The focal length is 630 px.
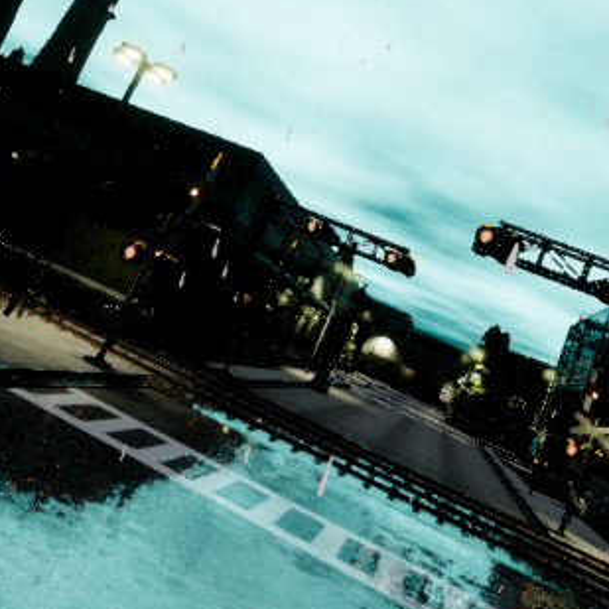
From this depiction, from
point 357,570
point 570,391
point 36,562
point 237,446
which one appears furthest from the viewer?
point 570,391

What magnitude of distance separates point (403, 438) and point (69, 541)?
35494 millimetres

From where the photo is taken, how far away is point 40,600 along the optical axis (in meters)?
7.82

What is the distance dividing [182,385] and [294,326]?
110ft

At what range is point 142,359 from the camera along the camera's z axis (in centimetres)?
2544

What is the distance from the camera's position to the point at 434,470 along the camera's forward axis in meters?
34.2

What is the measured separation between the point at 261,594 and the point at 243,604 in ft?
2.02

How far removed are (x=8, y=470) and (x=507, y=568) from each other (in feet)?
47.1

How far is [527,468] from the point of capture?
65.5 metres

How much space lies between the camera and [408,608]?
1270 centimetres

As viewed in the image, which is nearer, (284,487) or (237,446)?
(284,487)

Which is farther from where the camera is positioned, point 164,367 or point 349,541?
point 164,367

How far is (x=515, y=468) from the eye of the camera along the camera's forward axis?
58.5m

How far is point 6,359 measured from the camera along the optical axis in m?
16.3

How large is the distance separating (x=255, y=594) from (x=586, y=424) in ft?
74.4

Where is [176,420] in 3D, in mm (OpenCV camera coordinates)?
(-3547, 3075, 19233)

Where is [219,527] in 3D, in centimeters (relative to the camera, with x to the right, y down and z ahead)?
(-144, 381, 1244)

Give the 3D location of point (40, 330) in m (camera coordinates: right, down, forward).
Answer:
(-8.66, 0.60, 22.11)

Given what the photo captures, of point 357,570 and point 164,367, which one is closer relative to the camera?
point 357,570

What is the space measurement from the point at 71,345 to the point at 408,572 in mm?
12863

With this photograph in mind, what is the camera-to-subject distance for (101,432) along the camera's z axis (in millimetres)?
14898

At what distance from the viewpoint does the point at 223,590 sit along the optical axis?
10046 millimetres

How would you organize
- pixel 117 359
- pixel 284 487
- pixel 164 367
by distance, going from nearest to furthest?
pixel 284 487
pixel 117 359
pixel 164 367
